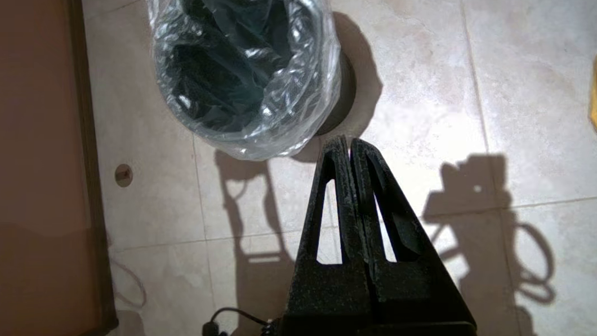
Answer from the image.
depth to the bag at (299, 129) (centimeters):
47.1
the spot at pixel (469, 132) camera distance (centimeters):
62.0
the spot at pixel (528, 62) depth estimate (centimeters):
57.9
camera proximity the spot at pixel (31, 45) vs the spot at pixel (588, 238):
spot at pixel (588, 238)
the bag at (299, 129)–the spot at pixel (469, 132) distance (centimeters):
33.6
distance the spot at pixel (588, 238) to the spot at pixel (279, 38) (centimeters):
59.1
